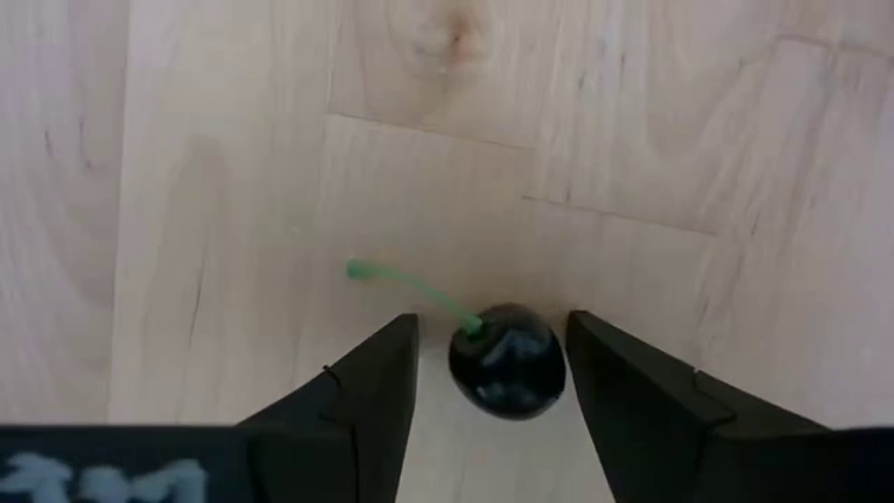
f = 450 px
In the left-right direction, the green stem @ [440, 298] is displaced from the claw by 13 mm to the left.
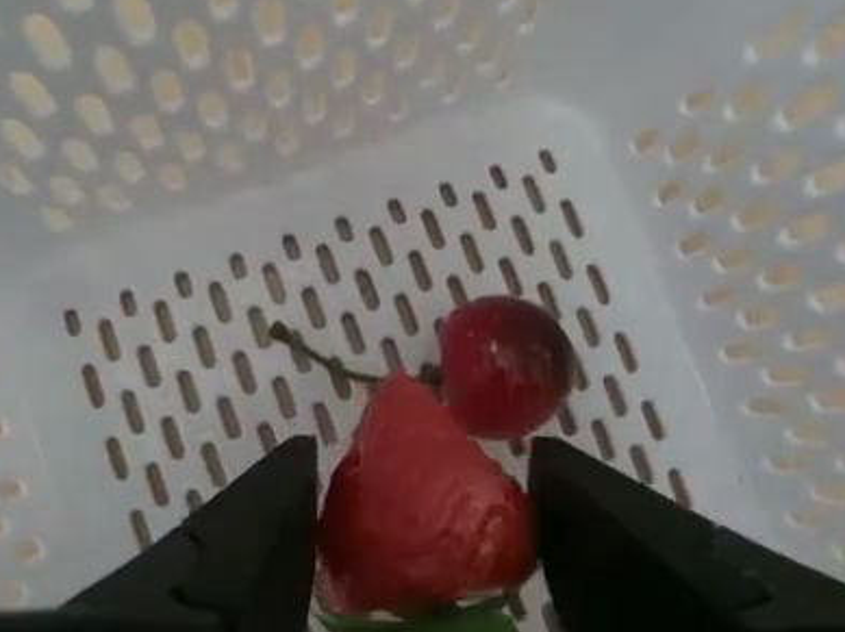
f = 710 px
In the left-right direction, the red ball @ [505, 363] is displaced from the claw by 13 mm to the right.
